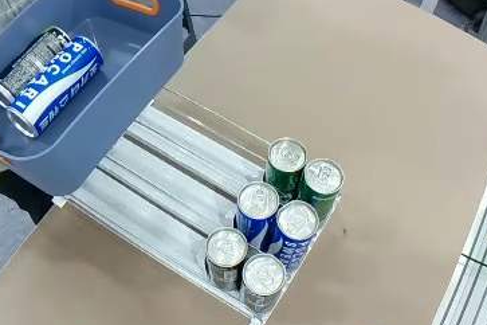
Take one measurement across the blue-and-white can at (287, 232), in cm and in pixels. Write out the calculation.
Physical size ≈ 4.7 cm
Edge pixels: (275, 226), (310, 243)
Size in pixels = √((310 − 275)² + (243 − 226)²) = 39 px
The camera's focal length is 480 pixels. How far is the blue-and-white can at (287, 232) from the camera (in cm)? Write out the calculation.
Distance from the camera = focal length × physical size / size in pixels = 480 × 4.7 / 39 = 57.8 cm
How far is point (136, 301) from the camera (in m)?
0.677
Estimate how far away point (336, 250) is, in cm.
71.6
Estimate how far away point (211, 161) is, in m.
0.770
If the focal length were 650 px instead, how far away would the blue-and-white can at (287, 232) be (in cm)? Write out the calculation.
Distance from the camera = focal length × physical size / size in pixels = 650 × 4.7 / 39 = 78.3 cm
